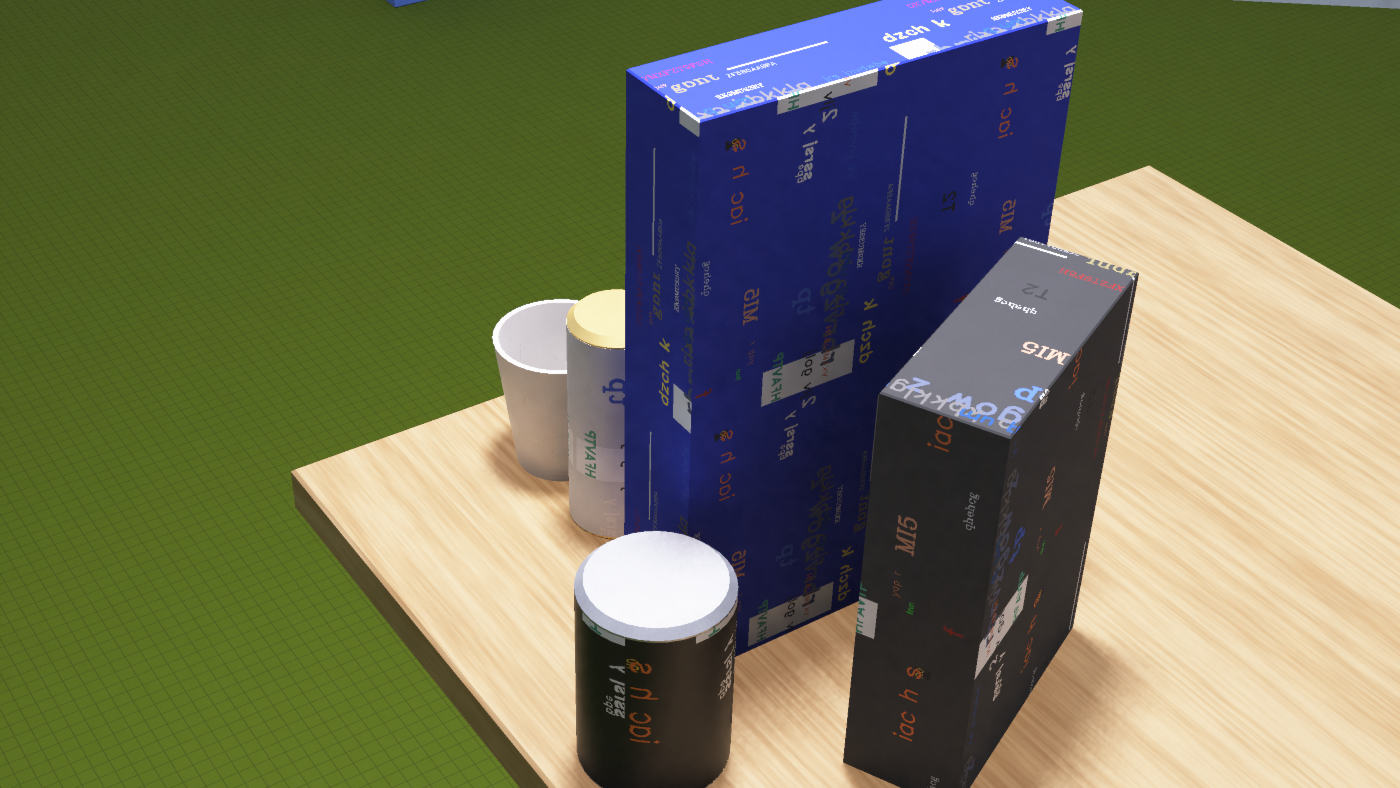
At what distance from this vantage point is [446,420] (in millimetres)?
1140

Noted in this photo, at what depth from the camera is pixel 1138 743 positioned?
93.9 cm

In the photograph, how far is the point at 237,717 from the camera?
2.245m

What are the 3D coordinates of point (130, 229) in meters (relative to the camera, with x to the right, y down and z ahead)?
(-0.928, -0.268, 3.132)

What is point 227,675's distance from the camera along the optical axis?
230.1 centimetres

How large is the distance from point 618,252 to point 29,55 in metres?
1.319

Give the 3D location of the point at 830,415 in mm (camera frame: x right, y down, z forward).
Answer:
(63, 10, 926)

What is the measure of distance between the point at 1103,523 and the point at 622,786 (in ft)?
1.114

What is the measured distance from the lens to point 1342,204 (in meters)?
3.304

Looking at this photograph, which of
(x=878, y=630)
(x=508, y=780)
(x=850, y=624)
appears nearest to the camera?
(x=878, y=630)

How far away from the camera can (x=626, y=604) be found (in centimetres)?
84.8

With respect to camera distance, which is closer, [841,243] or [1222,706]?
[841,243]

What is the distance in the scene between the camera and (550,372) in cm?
103.9

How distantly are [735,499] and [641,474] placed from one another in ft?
0.161

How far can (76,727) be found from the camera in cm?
222.5

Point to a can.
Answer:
[654,661]

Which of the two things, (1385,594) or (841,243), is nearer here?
(841,243)

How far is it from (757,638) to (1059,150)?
288 mm
